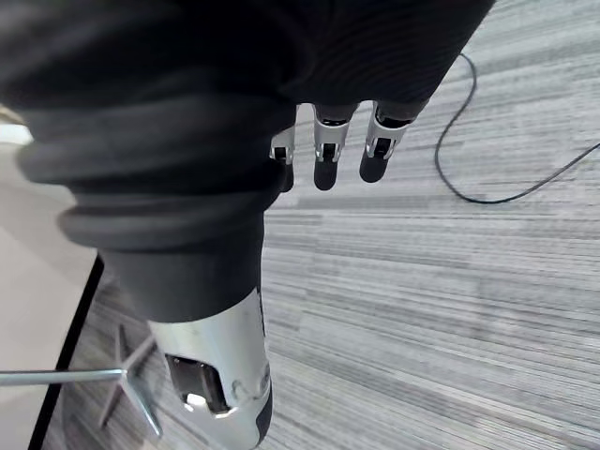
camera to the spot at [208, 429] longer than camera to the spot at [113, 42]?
Yes
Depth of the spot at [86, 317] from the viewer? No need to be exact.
1225 mm
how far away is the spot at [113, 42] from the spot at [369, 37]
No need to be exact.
49 mm
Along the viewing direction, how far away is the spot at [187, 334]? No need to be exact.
66 mm
